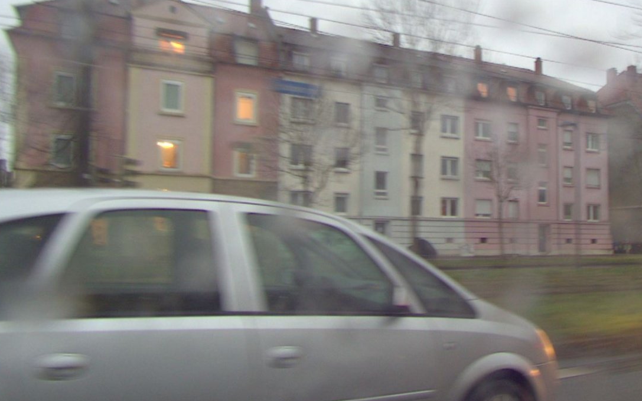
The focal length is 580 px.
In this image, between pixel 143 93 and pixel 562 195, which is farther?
pixel 562 195

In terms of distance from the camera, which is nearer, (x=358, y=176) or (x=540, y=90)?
(x=358, y=176)

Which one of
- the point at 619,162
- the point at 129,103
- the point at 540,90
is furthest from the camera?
the point at 619,162

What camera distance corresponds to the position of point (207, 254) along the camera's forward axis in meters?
2.81

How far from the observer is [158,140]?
1438 inches

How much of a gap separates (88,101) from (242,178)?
1312 inches

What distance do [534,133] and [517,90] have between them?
380cm

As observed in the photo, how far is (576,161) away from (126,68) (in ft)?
119

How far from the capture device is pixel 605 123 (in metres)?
57.3

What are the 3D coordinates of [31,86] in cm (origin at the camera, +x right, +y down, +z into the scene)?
(-1609, -617, 3546)

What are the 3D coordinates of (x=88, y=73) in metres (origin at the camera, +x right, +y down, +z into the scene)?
(-2.16, -1.15, 5.86)

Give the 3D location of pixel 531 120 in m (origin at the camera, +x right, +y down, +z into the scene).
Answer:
(17.69, -6.48, 47.10)

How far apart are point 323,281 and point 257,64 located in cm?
660

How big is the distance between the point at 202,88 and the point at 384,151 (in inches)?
521

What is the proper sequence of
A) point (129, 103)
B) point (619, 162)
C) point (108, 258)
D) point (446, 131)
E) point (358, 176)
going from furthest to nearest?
1. point (619, 162)
2. point (446, 131)
3. point (358, 176)
4. point (129, 103)
5. point (108, 258)

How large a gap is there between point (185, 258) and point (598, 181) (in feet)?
176

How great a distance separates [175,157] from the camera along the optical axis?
36775 millimetres

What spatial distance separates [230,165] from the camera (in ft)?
128

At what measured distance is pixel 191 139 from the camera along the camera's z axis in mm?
37201

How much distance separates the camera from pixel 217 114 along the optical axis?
3877cm

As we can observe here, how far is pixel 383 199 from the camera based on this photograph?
4206 centimetres

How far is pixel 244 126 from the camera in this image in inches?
1550
